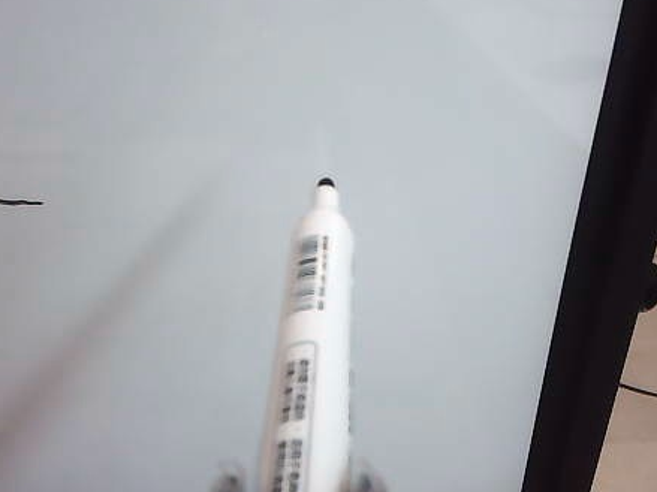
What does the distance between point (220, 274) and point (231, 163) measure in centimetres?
6.1

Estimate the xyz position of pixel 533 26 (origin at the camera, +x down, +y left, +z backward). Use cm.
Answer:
(-9.4, -8.8, -28.7)

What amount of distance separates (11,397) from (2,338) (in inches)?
1.55

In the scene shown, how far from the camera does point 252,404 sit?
1.276 ft

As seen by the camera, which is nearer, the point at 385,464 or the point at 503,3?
the point at 503,3

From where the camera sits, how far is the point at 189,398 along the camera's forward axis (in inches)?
15.19

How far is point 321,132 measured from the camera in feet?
1.016

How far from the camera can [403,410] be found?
0.392 meters

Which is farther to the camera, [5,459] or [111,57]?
[5,459]

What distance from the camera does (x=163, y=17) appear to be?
11.21 inches

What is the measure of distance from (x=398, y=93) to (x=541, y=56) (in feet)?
0.210

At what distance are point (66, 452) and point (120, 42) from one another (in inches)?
9.57

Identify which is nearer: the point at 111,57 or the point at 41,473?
the point at 111,57

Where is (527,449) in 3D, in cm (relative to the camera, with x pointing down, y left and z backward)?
(12.2, -11.9, -40.8)

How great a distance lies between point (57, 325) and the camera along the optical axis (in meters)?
0.360

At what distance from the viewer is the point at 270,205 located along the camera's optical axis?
1.074 ft

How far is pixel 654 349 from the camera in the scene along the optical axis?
1.785 m

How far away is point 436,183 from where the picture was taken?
32.2 cm

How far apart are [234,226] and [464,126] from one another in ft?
0.393

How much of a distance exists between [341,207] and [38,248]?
0.149 metres

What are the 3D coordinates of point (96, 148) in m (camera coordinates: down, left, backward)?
(-0.044, 0.105, -0.313)
